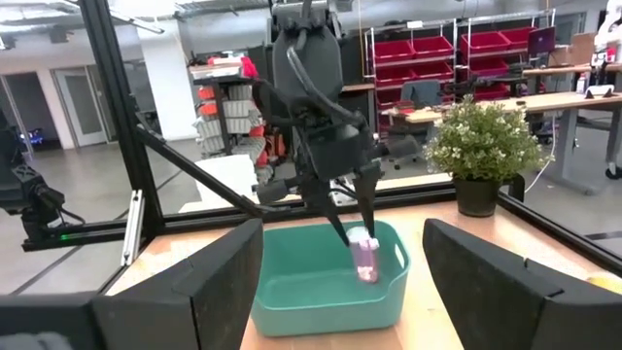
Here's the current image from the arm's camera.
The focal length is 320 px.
Operator: The small medicine bottle near [366, 258] to the surface at [600, 89], how far?
A) 6.1 meters B) 3.0 meters
Robot: B
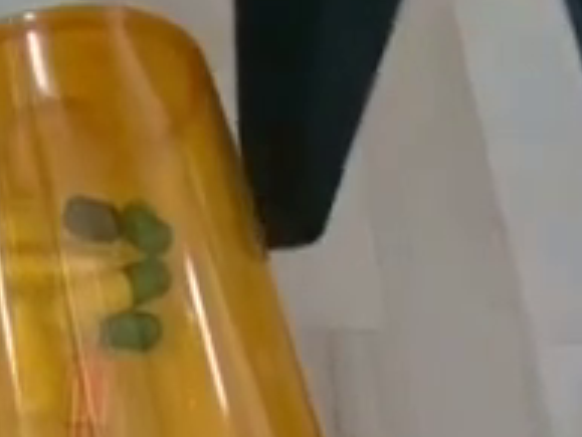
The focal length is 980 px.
Operator: The surface at [287, 369] to the surface at [333, 399], how far?
A) 0.4 meters B) 0.2 meters C) 0.6 meters D) 1.0 meters
Robot: B
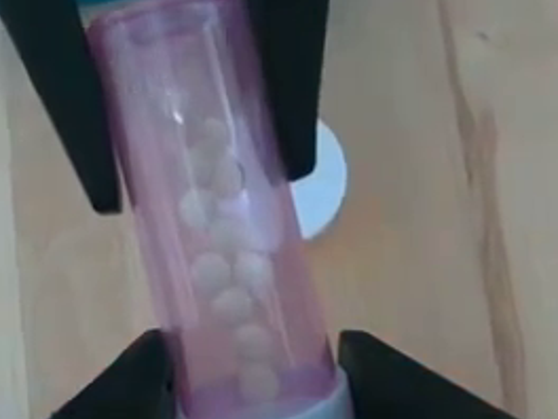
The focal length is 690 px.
Operator: The surface at [347, 197] to the surface at [296, 115], how far?
A) 0.2 meters B) 0.3 meters
Robot: A
